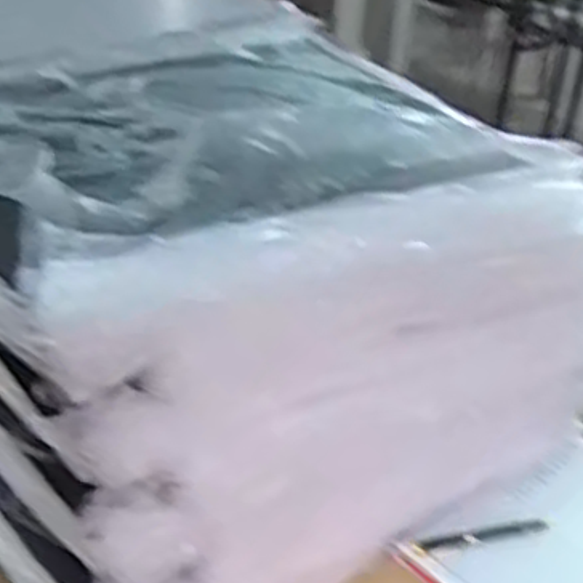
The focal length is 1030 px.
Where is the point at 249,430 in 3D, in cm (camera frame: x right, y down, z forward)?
(-3.1, 10.2, 75.5)

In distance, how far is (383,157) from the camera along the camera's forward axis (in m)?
0.874

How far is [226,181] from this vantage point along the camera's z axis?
2.620 feet

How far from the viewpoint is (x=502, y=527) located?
3.314 ft

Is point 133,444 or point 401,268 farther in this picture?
point 401,268

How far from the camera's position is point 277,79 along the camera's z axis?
1090 mm

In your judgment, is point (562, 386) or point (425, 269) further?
point (562, 386)

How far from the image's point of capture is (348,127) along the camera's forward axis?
0.899 meters

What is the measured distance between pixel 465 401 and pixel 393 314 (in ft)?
0.439

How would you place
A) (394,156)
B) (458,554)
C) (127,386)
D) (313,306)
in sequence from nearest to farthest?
(127,386) → (313,306) → (394,156) → (458,554)

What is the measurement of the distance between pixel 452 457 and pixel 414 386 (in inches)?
4.46

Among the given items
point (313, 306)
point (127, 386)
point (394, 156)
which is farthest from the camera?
point (394, 156)

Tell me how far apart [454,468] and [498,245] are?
0.213 meters

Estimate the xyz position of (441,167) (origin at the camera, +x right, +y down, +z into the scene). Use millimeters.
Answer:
(124, -101, 867)

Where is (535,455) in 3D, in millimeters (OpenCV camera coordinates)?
(262, 176, 1093)

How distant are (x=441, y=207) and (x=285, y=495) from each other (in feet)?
0.853

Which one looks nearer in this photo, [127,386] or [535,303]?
[127,386]

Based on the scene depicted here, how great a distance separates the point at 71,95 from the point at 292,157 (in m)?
0.277

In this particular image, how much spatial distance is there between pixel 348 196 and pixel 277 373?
0.151m

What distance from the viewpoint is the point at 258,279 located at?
713mm

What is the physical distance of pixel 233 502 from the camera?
76.7 centimetres

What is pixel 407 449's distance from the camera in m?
0.866

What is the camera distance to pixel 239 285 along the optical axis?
0.705 m
